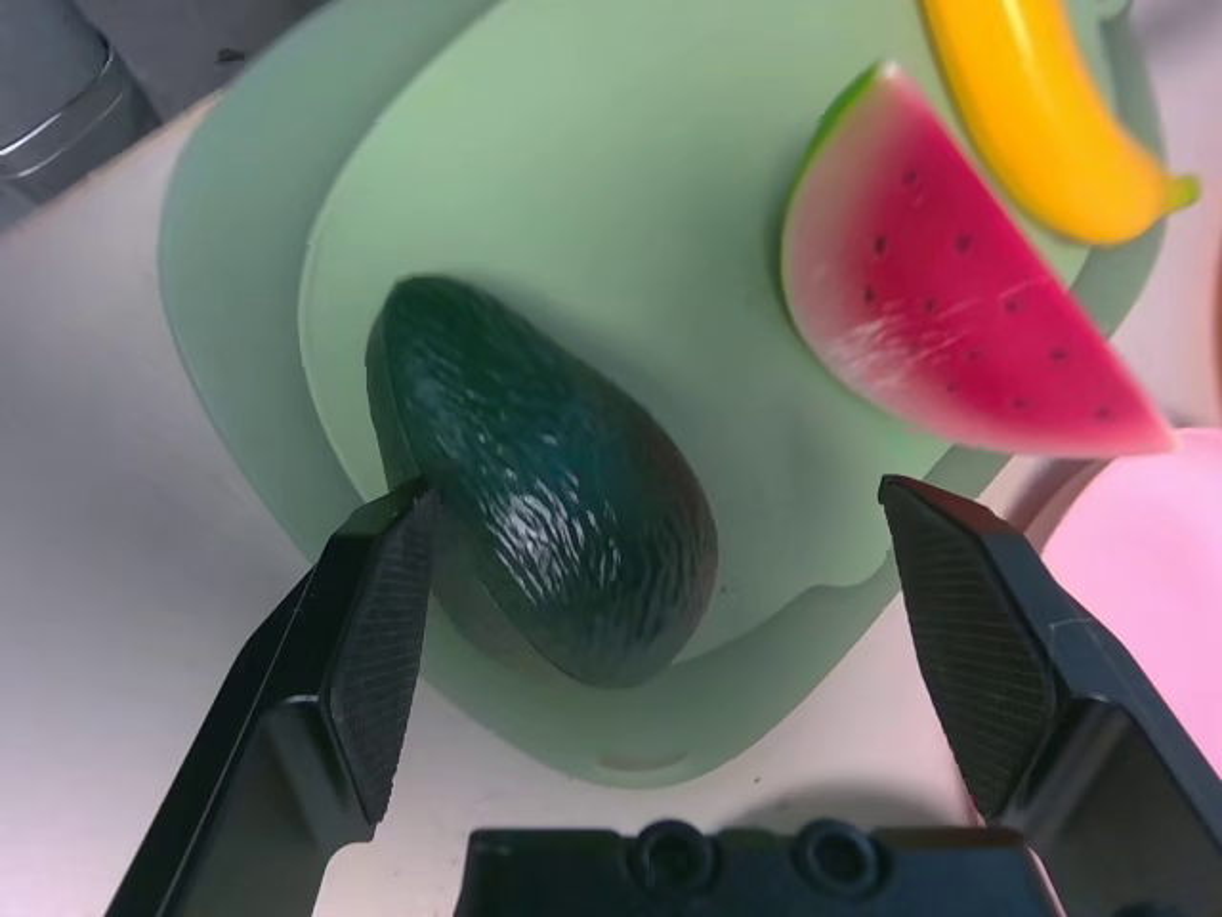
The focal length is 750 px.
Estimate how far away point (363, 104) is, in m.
0.163
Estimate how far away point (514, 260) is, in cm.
17.8
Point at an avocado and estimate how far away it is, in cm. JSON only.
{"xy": [554, 505], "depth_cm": 12.9}
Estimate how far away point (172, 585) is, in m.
0.156
